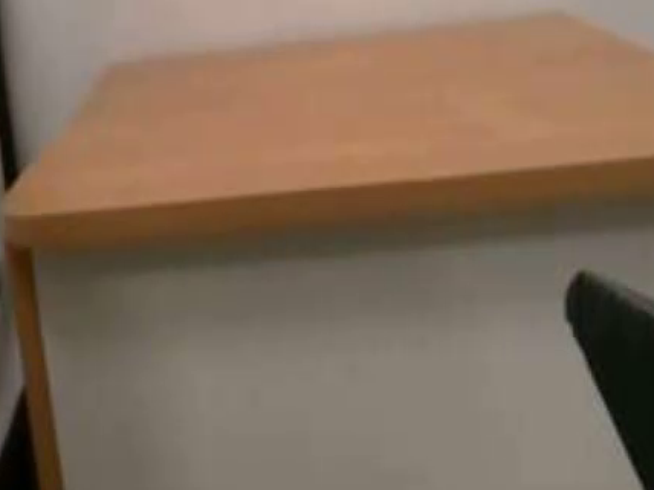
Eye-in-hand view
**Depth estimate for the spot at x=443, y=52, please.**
Roughly 0.591 m.

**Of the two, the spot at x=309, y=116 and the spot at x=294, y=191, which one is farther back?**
I think the spot at x=309, y=116.

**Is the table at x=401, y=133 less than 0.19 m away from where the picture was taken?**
No.

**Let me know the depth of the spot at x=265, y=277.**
The spot at x=265, y=277 sits about 0.380 m away.

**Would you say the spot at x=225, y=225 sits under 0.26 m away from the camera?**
No.

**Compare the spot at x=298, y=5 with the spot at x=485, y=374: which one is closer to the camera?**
The spot at x=485, y=374 is closer.

